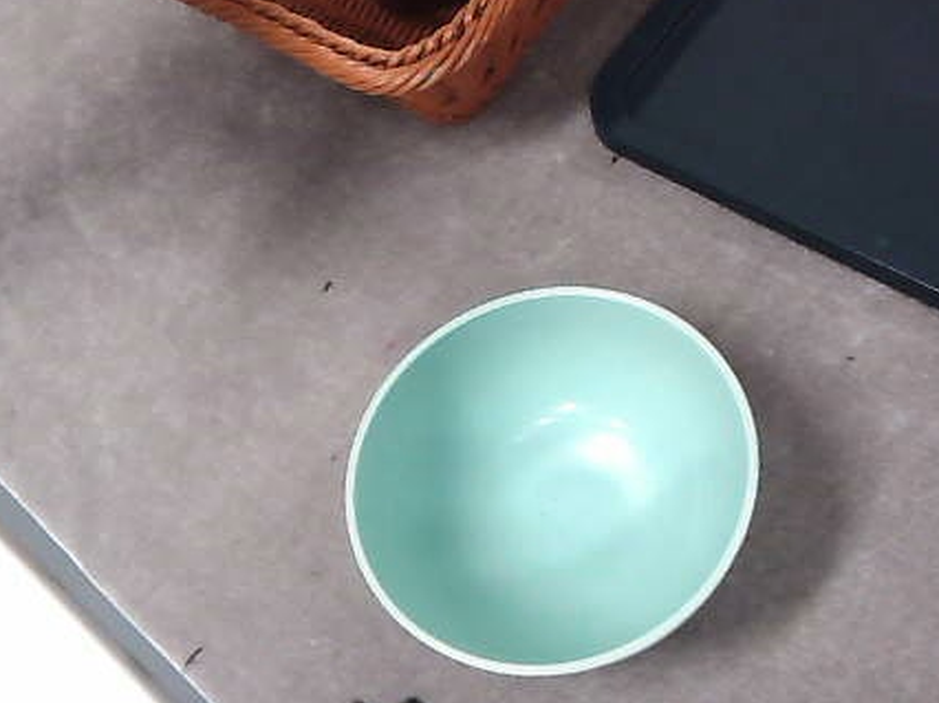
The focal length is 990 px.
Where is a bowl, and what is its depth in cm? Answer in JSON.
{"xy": [552, 477], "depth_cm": 34.2}
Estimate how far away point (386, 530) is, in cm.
32.5
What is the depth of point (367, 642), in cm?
34.9
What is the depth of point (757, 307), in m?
0.341
